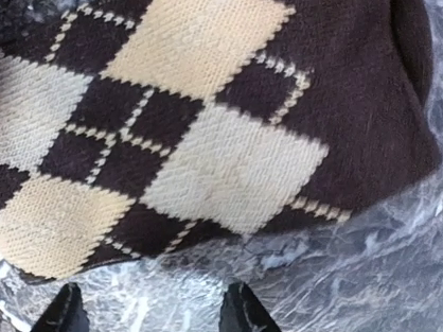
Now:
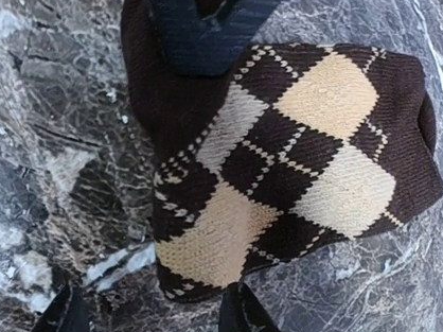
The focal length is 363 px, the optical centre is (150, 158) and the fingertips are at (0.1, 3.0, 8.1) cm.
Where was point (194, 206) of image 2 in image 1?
out of view
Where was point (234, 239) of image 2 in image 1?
[53, 233]
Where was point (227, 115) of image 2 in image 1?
[42, 104]
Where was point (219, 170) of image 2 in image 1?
[38, 164]
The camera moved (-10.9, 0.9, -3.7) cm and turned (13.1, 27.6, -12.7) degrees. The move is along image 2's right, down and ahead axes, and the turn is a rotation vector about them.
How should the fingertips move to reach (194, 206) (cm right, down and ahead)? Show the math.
Same point in image 1: out of view, so can't triangulate
Depth ≈ 9.9 cm
Right of the camera = (x − centre x) × depth ÷ focal length = (194 − 150) × 9.9 ÷ 363 = 1.2 cm
Down from the camera = (y − centre y) × depth ÷ focal length = (206 − 158) × 9.9 ÷ 363 = 1.3 cm
Offset = (right, down, depth) − fingertips = (1.2, 1.3, 9.9) − (0.1, 3.0, 8.1) = (1.1, -1.7, 1.8) cm
Is that point where the fingertips would close? no
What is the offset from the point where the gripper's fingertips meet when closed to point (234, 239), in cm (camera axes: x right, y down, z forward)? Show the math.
Same point in image 1: (53, 233)
Lens distortion: small
Without the rotation = (53, 233) rotated by (-13.1, -27.6, 12.7) degrees = (-240, 310)
Disparity in x = -240 − 234 = -474 px
Pixels from centre = -240 − 150 = -390 px
Depth = (focal length × move right − pixels from centre × move ahead) ÷ disparity = (363 × (-10.9) − (-390) × (-3.7)) ÷ (-474) = (-3956.7 − 1443) ÷ (-474) = -5399.7 ÷ (-474) = 11.4 cm
Right of the camera = (x − centre x) × depth ÷ focal length = (234 − 150) × 11.4 ÷ 363 = 2.6 cm
Down from the camera = (y − centre y) × depth ÷ focal length = (239 − 158) × 11.4 ÷ 363 = 2.5 cm
Offset = (right, down, depth) − fingertips = (2.6, 2.5, 11.4) − (0.1, 3.0, 8.1) = (2.5, -0.5, 3.3) cm
Is that point where the fingertips would close? no
